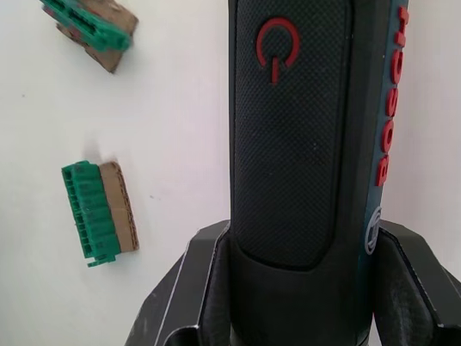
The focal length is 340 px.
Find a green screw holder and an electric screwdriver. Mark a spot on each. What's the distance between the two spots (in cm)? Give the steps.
Green screw holder: at (100, 244), depth ≈ 15.9 cm
Electric screwdriver: at (316, 64), depth ≈ 6.2 cm
Offset across the image ≈ 10.2 cm
Depth offset = 15.9 − 6.2 = 9.7 cm
Straight-line distance = √(offset across the image² + depth offset²) = √(10.2² + 9.7²) = 14.1 cm
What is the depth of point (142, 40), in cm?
14.8
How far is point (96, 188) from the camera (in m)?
0.161
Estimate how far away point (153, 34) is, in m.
0.146
